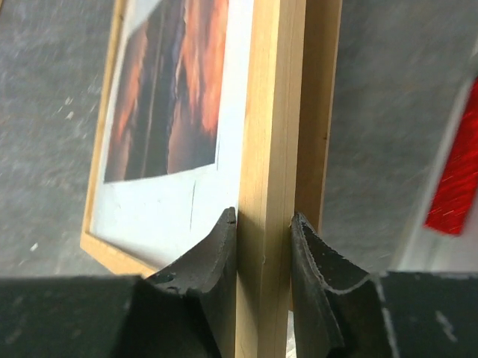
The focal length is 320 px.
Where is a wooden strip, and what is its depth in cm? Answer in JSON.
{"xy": [274, 87], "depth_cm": 13.5}
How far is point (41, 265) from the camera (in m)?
0.466
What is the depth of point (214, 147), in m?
0.204
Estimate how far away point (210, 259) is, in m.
0.089
